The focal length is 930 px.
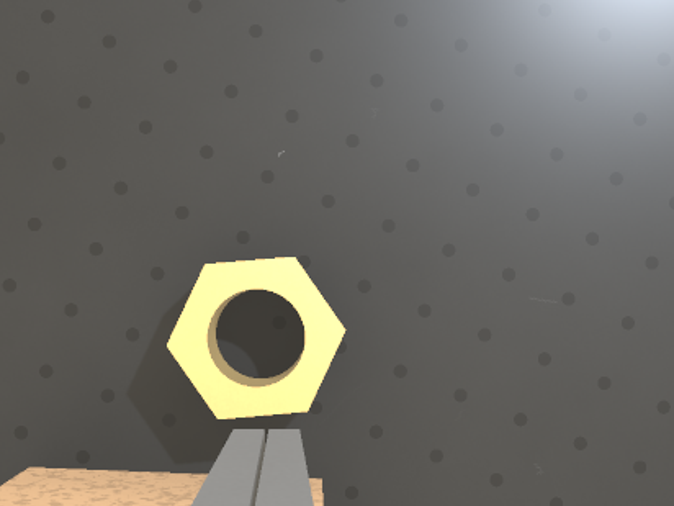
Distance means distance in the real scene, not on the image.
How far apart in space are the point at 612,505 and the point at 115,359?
0.140 meters

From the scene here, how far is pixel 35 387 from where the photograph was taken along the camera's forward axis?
0.247m

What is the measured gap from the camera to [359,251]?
25.0 centimetres

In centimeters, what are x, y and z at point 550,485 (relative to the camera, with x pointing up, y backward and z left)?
(-6.3, -24.9, -5.8)

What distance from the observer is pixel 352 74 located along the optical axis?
0.826ft

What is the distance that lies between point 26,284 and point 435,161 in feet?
0.376

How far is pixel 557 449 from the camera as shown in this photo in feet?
0.819

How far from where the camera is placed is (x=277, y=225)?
25.0cm

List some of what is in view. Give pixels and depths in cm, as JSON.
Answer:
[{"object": "nut", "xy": [216, 370], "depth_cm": 22.8}]

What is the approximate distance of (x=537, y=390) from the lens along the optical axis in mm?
250

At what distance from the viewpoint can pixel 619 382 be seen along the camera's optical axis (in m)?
0.251

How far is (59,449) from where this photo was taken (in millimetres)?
246

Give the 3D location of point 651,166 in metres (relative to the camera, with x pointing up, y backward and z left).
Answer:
(0.024, -0.253, -0.086)
